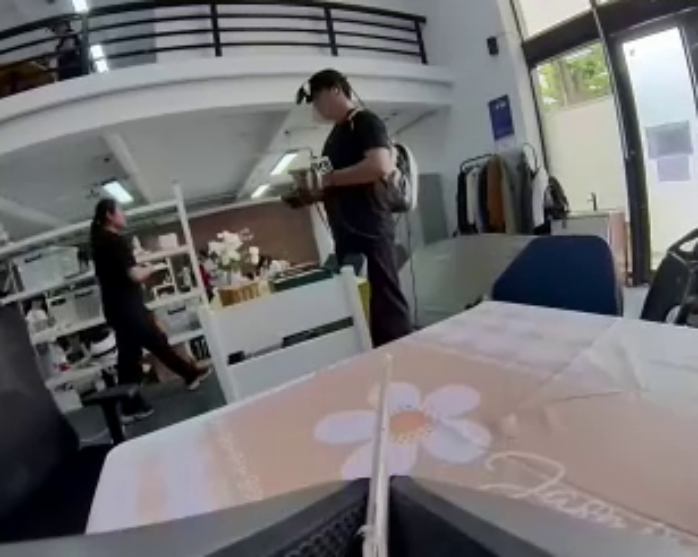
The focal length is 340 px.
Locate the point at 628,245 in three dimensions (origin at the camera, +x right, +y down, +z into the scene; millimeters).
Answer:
(2691, -379, 2695)

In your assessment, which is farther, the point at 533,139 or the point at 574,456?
the point at 533,139

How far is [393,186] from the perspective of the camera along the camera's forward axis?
68.08 inches

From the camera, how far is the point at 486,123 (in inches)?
141.33

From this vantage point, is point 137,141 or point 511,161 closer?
point 511,161

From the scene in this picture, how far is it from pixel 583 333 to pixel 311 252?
23.722 ft

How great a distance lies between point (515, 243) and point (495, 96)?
1900 millimetres

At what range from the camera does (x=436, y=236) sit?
448.9 centimetres

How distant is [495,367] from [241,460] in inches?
12.31

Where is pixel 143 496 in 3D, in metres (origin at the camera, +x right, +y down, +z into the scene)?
(-0.211, 0.211, 0.279)

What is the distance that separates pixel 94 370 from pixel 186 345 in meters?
1.17

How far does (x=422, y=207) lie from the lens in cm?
441.6

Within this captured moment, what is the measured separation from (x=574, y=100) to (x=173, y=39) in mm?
4070

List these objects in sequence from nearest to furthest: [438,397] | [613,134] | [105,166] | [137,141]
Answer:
[438,397] < [613,134] < [137,141] < [105,166]

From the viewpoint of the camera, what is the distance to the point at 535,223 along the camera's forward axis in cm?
289.8

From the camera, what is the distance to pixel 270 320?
74.2 cm

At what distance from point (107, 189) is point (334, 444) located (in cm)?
524.5

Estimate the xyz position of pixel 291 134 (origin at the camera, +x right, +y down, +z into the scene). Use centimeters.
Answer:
(-82.3, -200.9, 466.2)

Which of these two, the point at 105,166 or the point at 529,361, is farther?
the point at 105,166

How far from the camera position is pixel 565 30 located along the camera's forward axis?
2.68m

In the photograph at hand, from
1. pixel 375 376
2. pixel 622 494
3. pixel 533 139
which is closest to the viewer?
pixel 622 494

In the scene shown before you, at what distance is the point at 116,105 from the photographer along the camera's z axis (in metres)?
2.60

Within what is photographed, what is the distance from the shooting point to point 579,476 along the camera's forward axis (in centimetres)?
18.9
